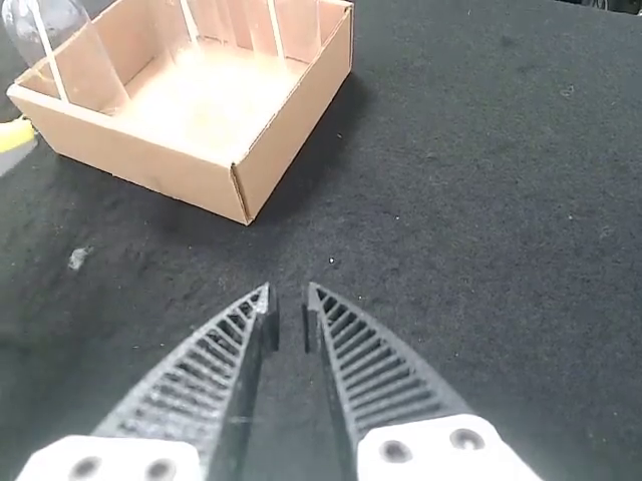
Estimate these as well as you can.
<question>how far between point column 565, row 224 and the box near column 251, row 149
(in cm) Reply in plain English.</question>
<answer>The estimated distance from the box near column 251, row 149 to point column 565, row 224 is 17.1cm.</answer>
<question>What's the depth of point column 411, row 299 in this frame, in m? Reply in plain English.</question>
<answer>From the viewpoint of this photo, point column 411, row 299 is 0.227m away.</answer>
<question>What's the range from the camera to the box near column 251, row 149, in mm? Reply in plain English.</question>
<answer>From the viewpoint of this photo, the box near column 251, row 149 is 235mm away.</answer>
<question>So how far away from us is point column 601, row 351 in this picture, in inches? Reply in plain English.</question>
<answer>The distance between the lens and point column 601, row 351 is 8.1in.</answer>
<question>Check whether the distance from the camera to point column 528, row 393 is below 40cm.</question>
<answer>Yes</answer>
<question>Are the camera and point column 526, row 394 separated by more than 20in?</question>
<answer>No</answer>
